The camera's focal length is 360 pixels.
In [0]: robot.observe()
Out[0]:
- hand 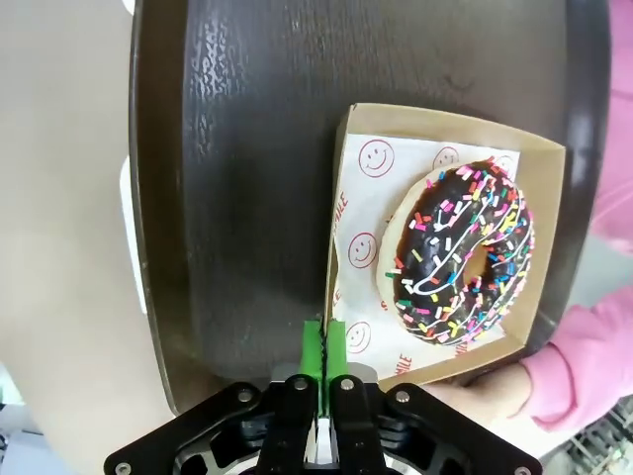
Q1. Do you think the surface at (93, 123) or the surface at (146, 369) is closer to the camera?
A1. Pretty sure it's the surface at (93, 123).

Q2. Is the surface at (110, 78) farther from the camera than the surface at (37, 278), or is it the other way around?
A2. The surface at (37, 278) is more distant.

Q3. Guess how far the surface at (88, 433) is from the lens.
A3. Close to 42.0 cm.

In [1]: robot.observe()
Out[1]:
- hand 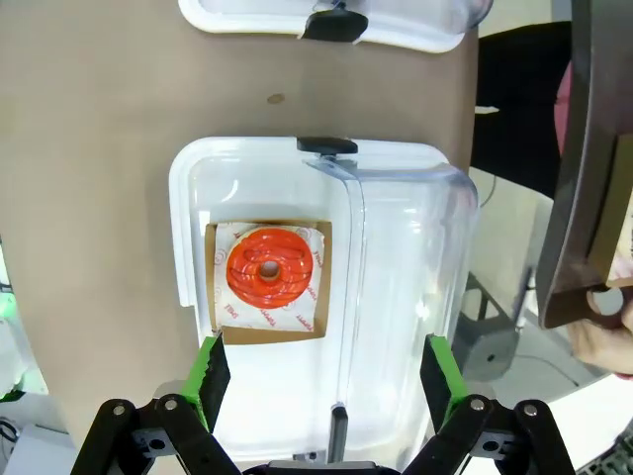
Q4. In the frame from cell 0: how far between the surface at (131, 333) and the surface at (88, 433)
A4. About 23.0 cm apart.

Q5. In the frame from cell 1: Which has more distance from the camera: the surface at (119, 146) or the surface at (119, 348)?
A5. The surface at (119, 348), it's more distant.

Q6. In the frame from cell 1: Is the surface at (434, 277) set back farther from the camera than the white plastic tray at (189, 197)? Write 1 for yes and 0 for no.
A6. 1

